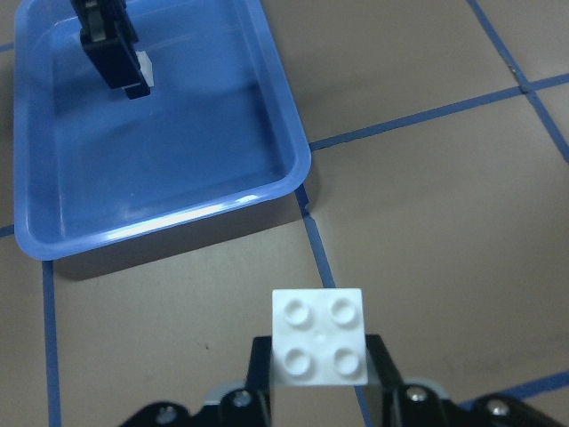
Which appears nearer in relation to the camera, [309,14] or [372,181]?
[372,181]

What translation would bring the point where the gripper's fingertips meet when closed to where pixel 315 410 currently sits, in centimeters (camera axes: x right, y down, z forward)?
(1.0, 9.0, 15.0)

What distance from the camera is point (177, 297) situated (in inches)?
13.87

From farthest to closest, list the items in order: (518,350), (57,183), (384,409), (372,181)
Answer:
1. (57,183)
2. (372,181)
3. (518,350)
4. (384,409)

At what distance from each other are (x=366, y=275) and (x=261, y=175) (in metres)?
0.13

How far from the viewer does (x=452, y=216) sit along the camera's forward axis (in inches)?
14.01

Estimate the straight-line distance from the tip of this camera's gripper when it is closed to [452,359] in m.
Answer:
0.20

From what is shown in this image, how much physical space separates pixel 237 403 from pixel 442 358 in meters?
0.25

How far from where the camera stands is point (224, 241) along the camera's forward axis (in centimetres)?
36.7

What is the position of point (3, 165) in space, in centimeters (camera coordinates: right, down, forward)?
(-28.9, -4.9, 42.1)

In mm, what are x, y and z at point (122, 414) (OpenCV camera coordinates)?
(-128, 157, 322)

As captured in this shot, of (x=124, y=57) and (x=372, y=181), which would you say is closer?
(x=124, y=57)

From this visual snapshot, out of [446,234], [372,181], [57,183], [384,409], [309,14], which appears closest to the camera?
[384,409]

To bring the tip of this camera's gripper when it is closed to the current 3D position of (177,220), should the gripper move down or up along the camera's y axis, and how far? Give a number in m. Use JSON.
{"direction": "up", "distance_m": 0.052}

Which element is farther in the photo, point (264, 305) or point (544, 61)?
point (544, 61)

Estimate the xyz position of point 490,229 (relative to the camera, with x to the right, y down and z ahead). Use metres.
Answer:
(0.172, 0.014, 0.348)

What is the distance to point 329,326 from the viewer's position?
0.14 m

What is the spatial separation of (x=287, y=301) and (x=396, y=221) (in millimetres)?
235

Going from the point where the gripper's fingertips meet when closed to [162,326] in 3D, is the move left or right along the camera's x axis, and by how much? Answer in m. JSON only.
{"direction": "left", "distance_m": 0.115}

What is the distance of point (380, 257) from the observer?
34.8 cm

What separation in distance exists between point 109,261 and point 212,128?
0.16 metres

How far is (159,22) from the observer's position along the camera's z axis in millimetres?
473

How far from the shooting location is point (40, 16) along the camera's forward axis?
0.47 m

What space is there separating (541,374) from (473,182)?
0.16 m

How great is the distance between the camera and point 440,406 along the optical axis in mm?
108

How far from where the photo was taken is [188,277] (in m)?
0.36

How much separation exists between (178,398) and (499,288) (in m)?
0.27
